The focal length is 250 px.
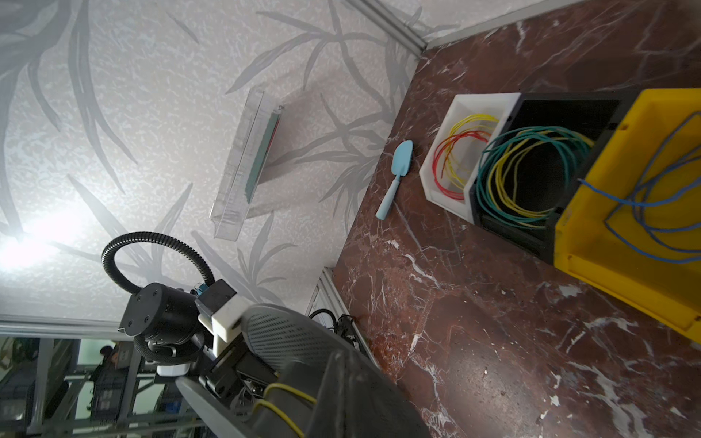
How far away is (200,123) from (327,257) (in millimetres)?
547

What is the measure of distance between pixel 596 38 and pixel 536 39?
0.306 feet

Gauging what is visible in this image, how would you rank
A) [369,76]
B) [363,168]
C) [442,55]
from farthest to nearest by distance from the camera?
1. [363,168]
2. [369,76]
3. [442,55]

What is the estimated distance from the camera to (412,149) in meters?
0.616

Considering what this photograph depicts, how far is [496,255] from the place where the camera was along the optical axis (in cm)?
39.5

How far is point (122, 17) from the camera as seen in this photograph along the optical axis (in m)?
0.513

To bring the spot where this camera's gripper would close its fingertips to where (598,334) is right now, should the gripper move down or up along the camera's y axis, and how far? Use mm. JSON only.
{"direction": "down", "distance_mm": 69}

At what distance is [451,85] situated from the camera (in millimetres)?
572

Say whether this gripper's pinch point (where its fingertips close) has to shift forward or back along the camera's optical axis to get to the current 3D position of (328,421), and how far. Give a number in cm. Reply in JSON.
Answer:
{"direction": "back", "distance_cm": 3.2}

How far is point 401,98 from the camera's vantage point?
78.9 cm

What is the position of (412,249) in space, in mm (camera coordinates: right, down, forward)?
(159, 62, 556)

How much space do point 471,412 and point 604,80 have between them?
47.4cm

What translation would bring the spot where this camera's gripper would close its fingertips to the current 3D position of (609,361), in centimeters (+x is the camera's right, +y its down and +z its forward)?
(29.2, 9.2, 17.3)

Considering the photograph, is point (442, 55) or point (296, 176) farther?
point (296, 176)

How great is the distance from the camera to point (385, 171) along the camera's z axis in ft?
2.368

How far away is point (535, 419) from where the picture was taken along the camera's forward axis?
30.7 cm

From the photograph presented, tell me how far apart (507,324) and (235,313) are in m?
0.369

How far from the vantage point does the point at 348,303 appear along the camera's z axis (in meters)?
0.726

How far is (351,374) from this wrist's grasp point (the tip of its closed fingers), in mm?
16

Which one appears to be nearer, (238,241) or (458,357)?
(458,357)

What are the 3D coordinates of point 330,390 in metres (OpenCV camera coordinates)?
(-0.003, 0.046, 0.072)

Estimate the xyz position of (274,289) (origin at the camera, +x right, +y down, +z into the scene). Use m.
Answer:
(-0.239, 0.231, 0.878)

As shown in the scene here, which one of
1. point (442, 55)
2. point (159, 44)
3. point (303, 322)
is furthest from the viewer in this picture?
point (442, 55)

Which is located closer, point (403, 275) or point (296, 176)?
point (403, 275)

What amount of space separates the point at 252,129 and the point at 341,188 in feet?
1.062

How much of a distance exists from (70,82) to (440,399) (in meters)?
0.930

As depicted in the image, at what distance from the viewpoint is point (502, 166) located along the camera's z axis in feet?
1.141
